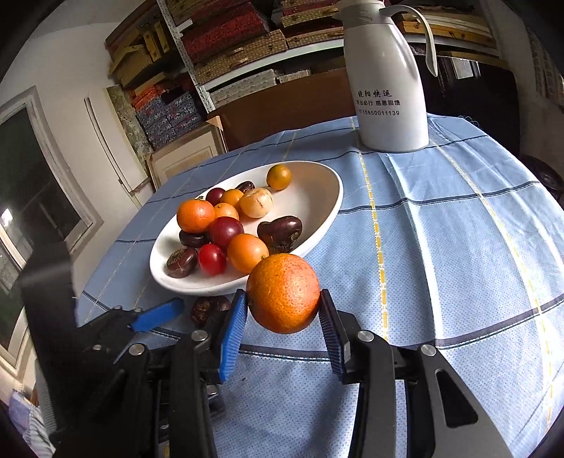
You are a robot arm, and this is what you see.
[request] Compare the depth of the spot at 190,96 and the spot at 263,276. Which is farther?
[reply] the spot at 190,96
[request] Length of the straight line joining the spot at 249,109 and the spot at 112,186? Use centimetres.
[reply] roughly 99 centimetres
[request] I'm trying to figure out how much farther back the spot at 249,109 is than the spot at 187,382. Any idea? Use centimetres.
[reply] roughly 98 centimetres
